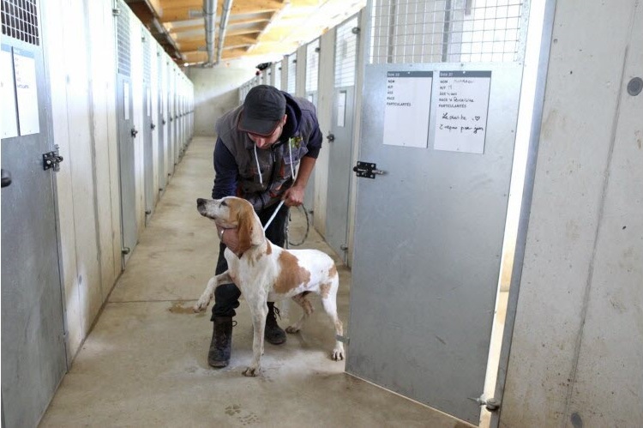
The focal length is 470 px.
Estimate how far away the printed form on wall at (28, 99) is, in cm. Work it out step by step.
Endpoints: (23, 55), (29, 134)
True span ≈ 28.4 cm
Span in the image = √((29 - 23)² + (134 - 55)²) = 79 px
Depth = focal length · true span / span in the image = 470 · 28.4 / 79 = 169.0 cm
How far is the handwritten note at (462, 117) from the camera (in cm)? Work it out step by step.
Endpoints: (465, 70), (458, 152)
True span ≈ 32.0 cm
Span in the image = √((465 - 458)² + (152 - 70)²) = 82 px
Depth = focal length · true span / span in the image = 470 · 32.0 / 82 = 183.4 cm
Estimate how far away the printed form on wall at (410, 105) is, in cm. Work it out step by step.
Endpoints: (410, 71), (404, 146)
True span ≈ 31.7 cm
Span in the image = √((410 - 404)² + (146 - 71)²) = 75 px
Depth = focal length · true span / span in the image = 470 · 31.7 / 75 = 198.7 cm
